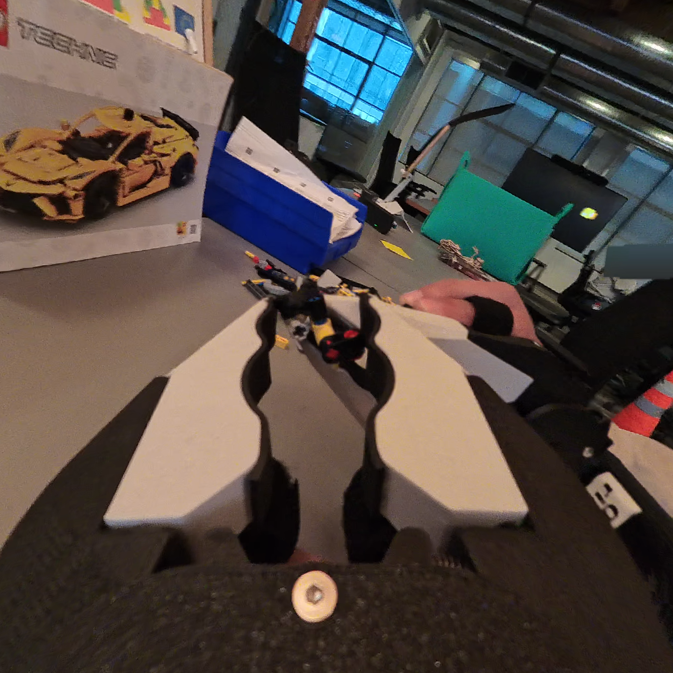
The scene depth at the point at [387, 317] is 12 centimetres.
Of the point at [335, 465] and the point at [405, 658], the more remote from the camera is the point at [335, 465].
Along the camera's viewing axis, the point at [554, 659] is 5 centimetres out.
Of the point at [62, 305] and the point at [478, 493], the one in front from the camera's view is the point at [478, 493].
From the viewpoint of this photo, the point at [506, 252] is 136 centimetres away.
